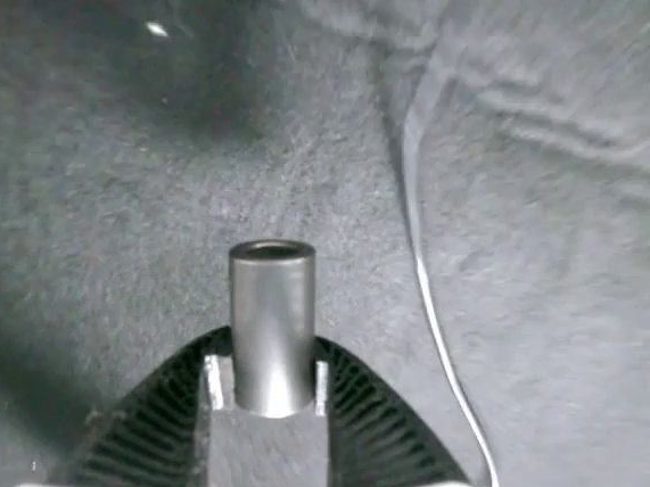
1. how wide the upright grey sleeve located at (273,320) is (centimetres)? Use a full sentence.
A grasp on the upright grey sleeve located at (273,320) requires a jaw opening of about 1.8 centimetres.
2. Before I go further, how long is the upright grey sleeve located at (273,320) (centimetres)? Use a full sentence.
The actual length of the upright grey sleeve located at (273,320) is close to 3.9 centimetres.
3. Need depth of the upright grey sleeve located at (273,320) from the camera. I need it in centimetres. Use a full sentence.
Looking through the camera, the upright grey sleeve located at (273,320) is about 10.9 centimetres away.
